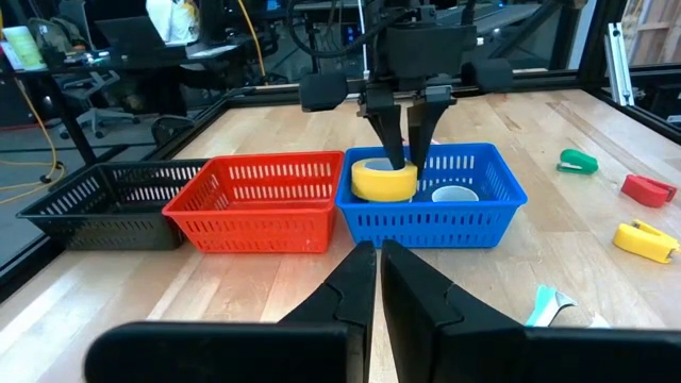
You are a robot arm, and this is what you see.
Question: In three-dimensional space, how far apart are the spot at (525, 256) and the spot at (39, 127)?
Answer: 4.667 m.

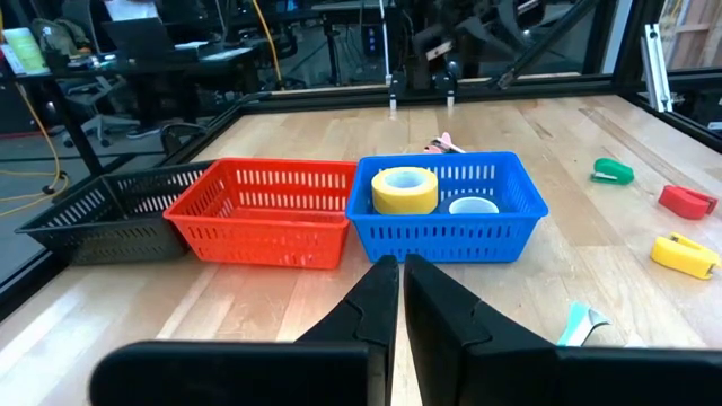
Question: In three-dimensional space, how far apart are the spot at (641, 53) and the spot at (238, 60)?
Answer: 1.996 m.

